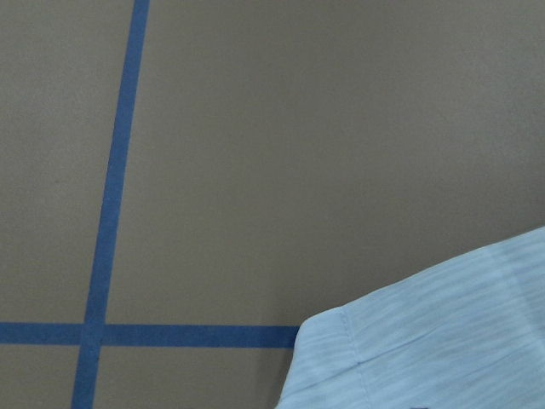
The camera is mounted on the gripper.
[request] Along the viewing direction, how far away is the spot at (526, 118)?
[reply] 22.2 cm
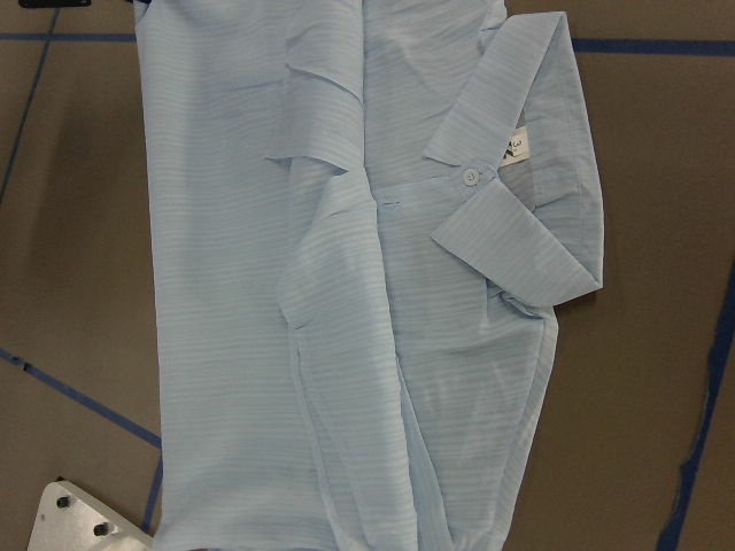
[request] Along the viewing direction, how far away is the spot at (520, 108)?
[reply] 38.0 cm
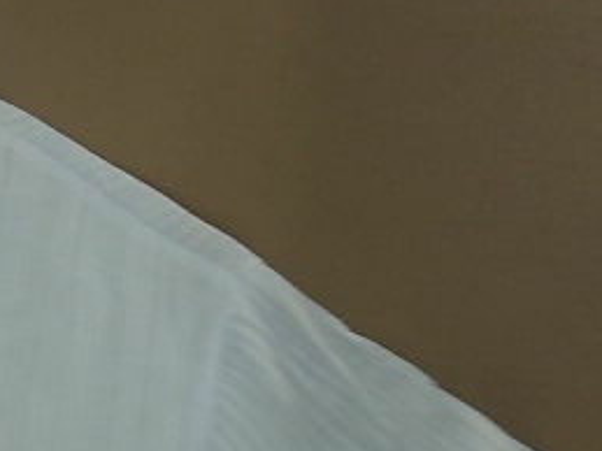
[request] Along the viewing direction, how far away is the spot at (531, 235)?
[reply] 36.9 cm
